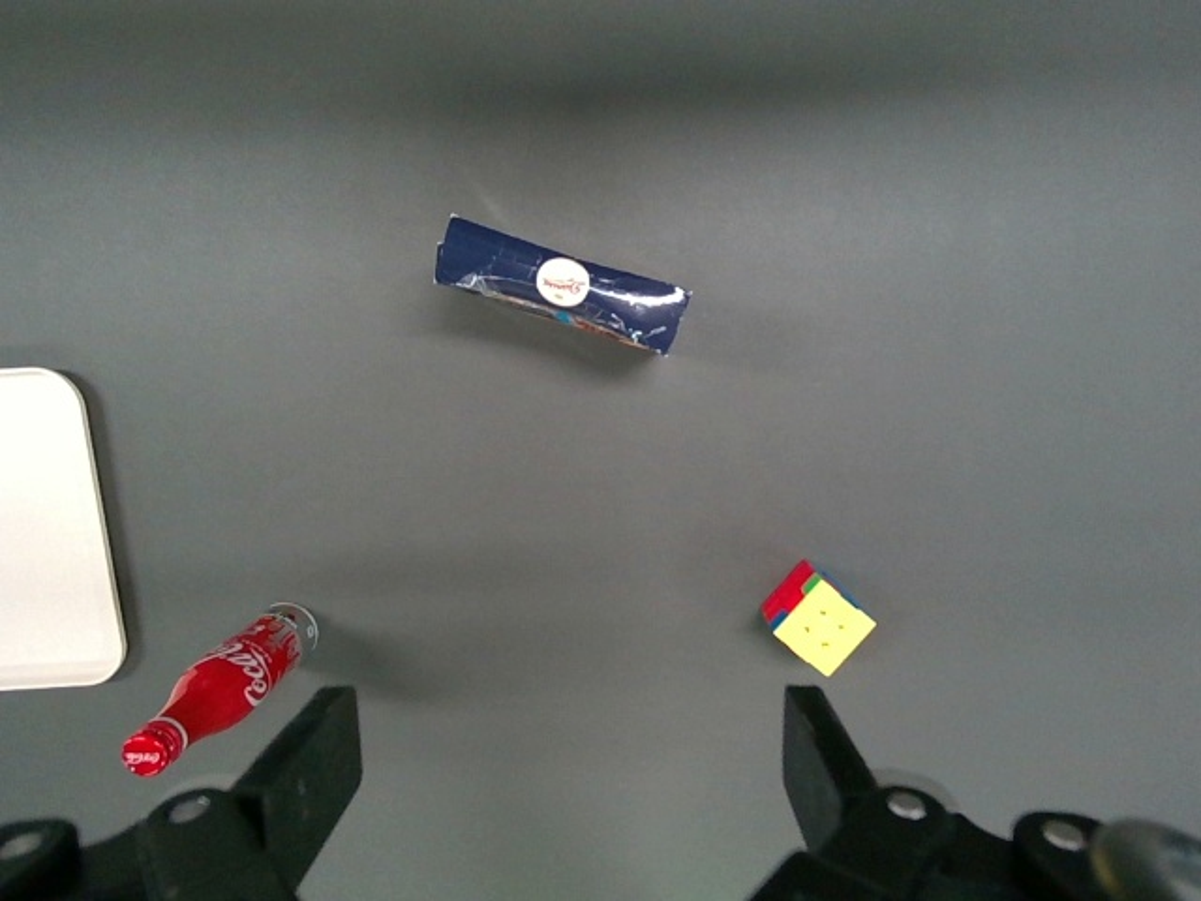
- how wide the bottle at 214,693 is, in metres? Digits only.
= 0.049
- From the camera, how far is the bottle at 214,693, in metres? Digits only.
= 0.480
